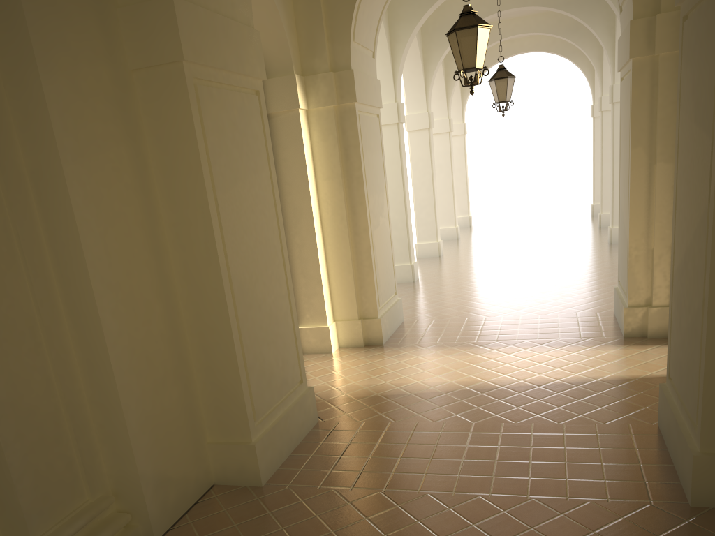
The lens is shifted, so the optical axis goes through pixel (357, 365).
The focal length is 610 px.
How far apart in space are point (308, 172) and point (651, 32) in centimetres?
466

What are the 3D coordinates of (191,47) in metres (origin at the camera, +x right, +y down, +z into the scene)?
(-1.26, -2.42, 4.65)

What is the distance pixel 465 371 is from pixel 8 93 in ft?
18.9

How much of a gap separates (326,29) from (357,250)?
3058 millimetres

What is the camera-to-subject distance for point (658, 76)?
754 cm

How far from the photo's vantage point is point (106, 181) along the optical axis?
4.43 m

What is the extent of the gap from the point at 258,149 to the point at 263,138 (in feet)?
0.57

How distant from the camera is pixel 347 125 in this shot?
879 centimetres

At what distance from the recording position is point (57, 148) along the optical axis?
4.00 m

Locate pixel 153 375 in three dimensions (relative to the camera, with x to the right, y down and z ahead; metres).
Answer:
(-1.64, 0.08, 4.91)

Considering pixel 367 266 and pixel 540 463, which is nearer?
pixel 540 463

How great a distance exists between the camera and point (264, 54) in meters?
8.37

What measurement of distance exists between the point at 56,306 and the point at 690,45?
4953 mm

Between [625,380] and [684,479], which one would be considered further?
[625,380]

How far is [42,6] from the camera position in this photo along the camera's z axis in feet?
12.8

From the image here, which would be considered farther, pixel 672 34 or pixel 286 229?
pixel 286 229

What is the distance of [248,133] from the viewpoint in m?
5.57

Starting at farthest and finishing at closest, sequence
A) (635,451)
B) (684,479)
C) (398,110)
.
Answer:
(398,110), (635,451), (684,479)

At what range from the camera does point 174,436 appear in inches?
203

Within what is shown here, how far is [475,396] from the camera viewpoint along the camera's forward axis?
7.11 meters

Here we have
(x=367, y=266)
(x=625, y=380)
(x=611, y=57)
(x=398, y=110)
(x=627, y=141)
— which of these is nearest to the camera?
(x=625, y=380)

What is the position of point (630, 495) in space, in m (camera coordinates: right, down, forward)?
(2.12, 1.01, 4.76)

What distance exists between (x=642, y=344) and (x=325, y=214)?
486 centimetres
